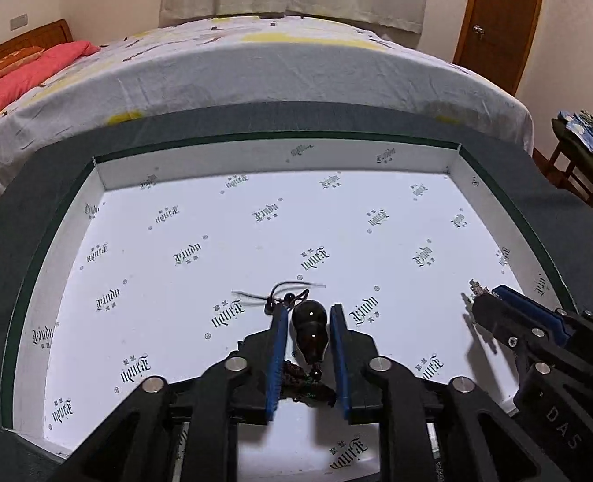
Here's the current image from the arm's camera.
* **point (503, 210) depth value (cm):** 16.5
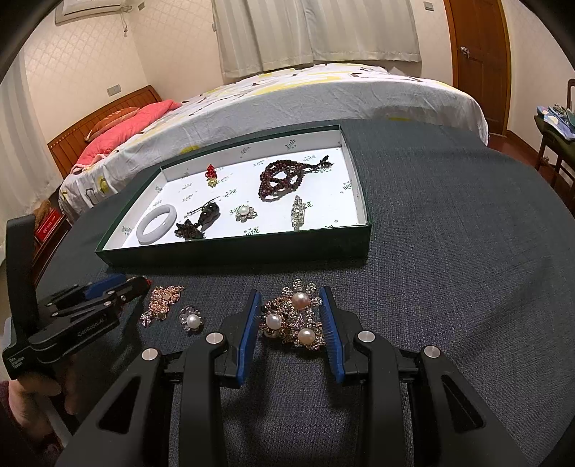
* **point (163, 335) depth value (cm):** 15.0
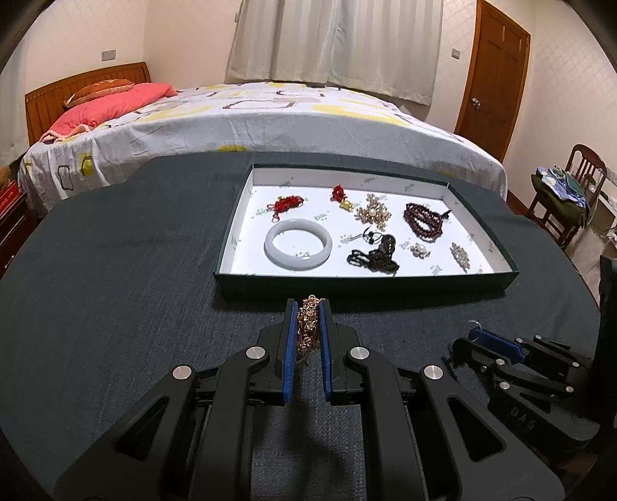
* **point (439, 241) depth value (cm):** 27.7
